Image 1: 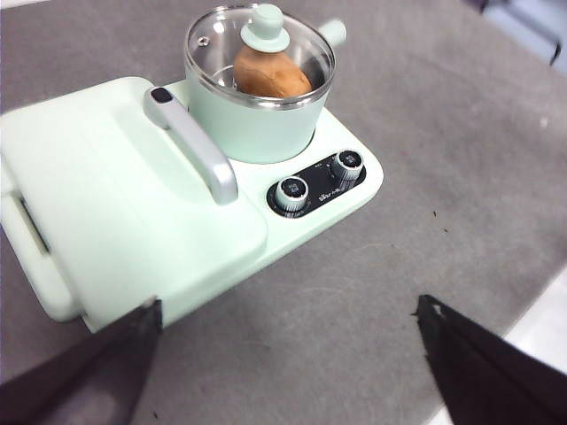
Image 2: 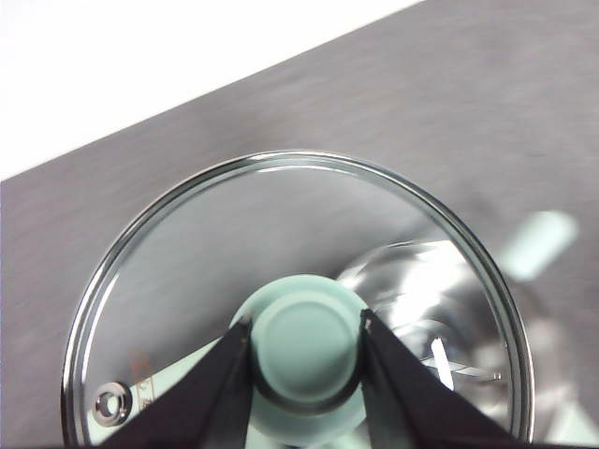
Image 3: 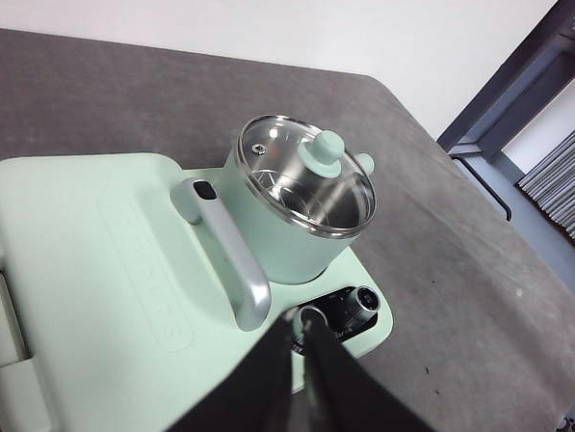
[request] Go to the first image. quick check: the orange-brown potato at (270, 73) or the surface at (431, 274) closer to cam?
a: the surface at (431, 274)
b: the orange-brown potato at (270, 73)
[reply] b
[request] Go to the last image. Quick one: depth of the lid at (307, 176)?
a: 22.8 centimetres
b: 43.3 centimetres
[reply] b
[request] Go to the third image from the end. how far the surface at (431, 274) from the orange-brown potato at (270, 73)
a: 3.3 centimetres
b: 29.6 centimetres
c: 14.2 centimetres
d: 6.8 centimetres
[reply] b
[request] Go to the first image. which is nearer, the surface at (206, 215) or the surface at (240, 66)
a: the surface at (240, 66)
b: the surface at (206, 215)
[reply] b
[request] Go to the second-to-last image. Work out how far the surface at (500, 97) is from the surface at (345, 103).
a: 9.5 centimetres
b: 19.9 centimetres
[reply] b
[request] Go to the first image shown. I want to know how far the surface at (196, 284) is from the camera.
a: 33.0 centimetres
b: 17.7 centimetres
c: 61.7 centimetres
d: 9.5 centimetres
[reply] a
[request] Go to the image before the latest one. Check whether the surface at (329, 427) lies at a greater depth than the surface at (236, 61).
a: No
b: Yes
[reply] a
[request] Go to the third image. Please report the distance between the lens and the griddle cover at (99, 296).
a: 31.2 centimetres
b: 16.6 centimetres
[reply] a
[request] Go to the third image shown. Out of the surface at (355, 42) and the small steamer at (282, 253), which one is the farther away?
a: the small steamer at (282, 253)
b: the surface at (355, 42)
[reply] b
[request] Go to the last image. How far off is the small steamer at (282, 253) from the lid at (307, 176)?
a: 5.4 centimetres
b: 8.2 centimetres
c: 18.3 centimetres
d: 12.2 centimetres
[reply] b
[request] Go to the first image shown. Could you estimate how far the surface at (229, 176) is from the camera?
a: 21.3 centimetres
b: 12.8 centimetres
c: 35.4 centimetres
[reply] c
